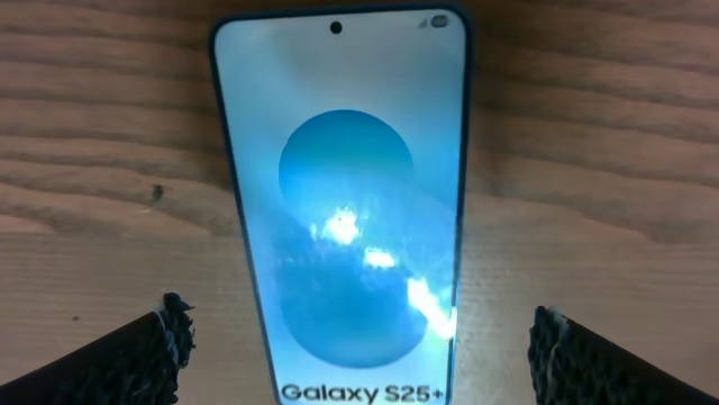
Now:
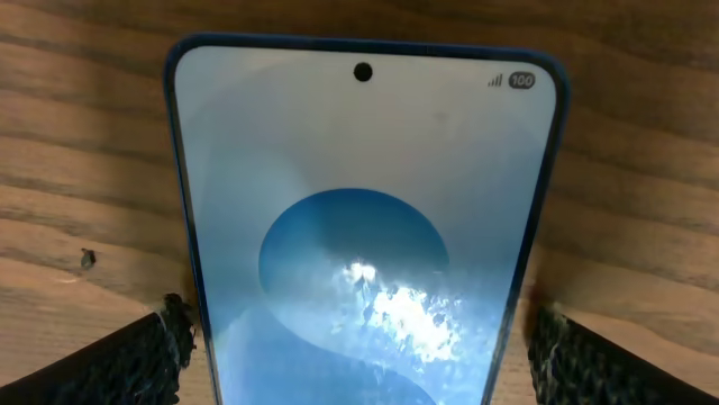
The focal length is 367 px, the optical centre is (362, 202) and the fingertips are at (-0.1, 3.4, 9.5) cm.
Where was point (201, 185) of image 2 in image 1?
[237, 119]
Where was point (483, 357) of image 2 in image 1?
[447, 241]
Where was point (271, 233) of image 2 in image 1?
[286, 149]
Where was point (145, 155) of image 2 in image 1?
[195, 107]
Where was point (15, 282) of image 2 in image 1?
[104, 216]
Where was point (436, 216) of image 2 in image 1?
[399, 126]
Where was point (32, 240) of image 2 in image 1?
[117, 181]
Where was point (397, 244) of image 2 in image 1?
[374, 151]
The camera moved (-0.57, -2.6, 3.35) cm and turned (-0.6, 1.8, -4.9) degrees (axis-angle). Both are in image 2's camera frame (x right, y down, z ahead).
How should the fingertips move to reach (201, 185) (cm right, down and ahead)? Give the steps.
Match in image 1: (237, 119)
Lens distortion: small
With the camera's turn undone = (237, 119) rotated by (0.6, -1.8, 4.9) degrees = (232, 103)
Disparity in y = 103 − 185 = -82 px
Pixels from centre = 103 − 202 = -99 px
Depth = (focal length × move down − pixels from centre × move ahead) / disparity = (367 × (-2.6) − (-99) × 3.35) / (-82) = (-954.2 − (-331.65)) / (-82) = -622.55 / (-82) = 7.6 cm
Right of the camera = (x − centre x) × depth / focal length = (201 − 362) × 7.6 / 367 = -3.3 cm
Down from the camera = (y − centre y) × depth / focal length = (185 − 202) × 7.6 / 367 = -0.4 cm
Offset = (right, down, depth) − fingertips = (-3.3, -0.4, 7.6) − (-0.1, 3.4, 9.5) = (-3.2, -3.8, -1.9) cm
Between the fingers? no
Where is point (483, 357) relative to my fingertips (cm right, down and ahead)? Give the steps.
Match in image 1: (447, 241)
Lens distortion: small
With the camera's turn undone = (447, 241) rotated by (0.6, -1.8, 4.9) degrees = (431, 243)
Disparity in y = 243 − 357 = -114 px
Pixels from centre = 243 − 202 = 41 px
Depth = (focal length × move down − pixels from centre × move ahead) / disparity = (367 × (-2.6) − 41 × 3.35) / (-114) = (-954.2 − 137.35) / (-114) = -1091.55 / (-114) = 9.6 cm
Right of the camera = (x − centre x) × depth / focal length = (483 − 362) × 9.6 / 367 = 3.2 cm
Down from the camera = (y − centre y) × depth / focal length = (357 − 202) × 9.6 / 367 = 4.1 cm
Offset = (right, down, depth) − fingertips = (3.2, 4.1, 9.6) − (-0.1, 3.4, 9.5) = (3.3, 0.7, 0.1) cm
Between the fingers? maybe
